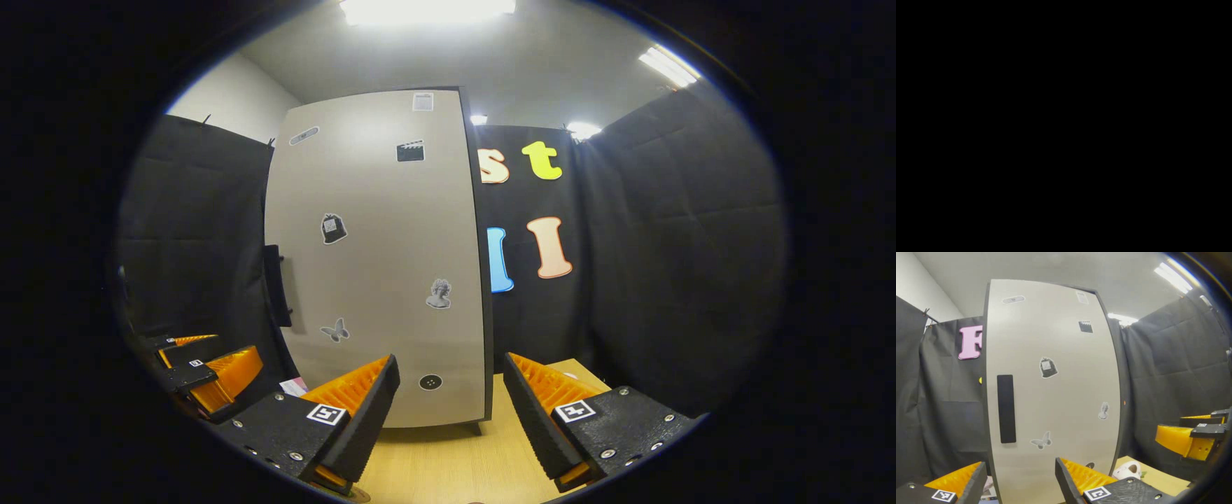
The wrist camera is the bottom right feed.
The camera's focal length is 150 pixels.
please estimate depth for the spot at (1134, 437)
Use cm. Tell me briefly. 114.9 centimeters.
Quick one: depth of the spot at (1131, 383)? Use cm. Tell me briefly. It's 128.0 centimeters away.
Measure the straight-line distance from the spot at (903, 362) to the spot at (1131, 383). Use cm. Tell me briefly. About 188.3 centimeters, straight-line.
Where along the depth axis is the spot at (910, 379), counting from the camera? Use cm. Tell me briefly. Depth: 60.9 centimeters.
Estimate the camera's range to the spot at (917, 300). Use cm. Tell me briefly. 87.7 centimeters from the camera.
